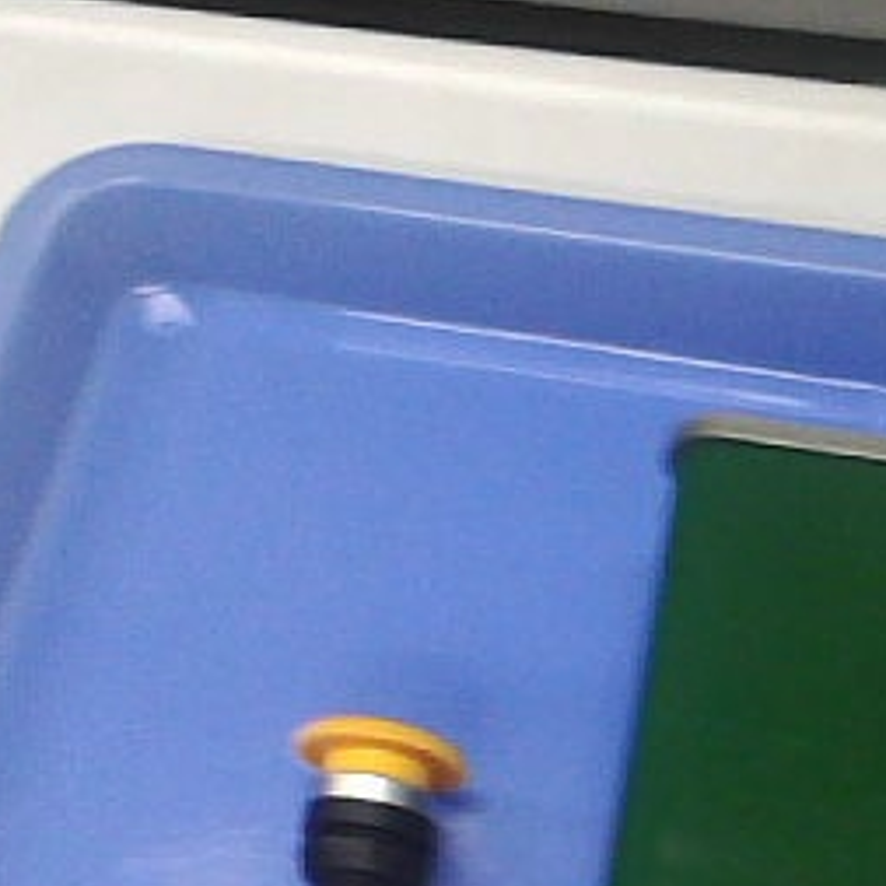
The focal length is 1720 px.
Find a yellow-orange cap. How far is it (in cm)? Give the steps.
Pixel: (386, 747)
Edges: (299, 735), (465, 764)
Apparent size = √((465 − 299)² + (764 − 735)²) = 169 px
Real size ≈ 3.6 cm
Distance = focal length × real size / apparent size = 1720 × 3.6 / 169 = 36.6 cm
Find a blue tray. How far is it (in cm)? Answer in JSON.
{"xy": [292, 443], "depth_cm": 43.2}
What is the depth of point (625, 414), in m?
0.430
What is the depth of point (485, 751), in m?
0.393
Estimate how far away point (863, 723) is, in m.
0.321
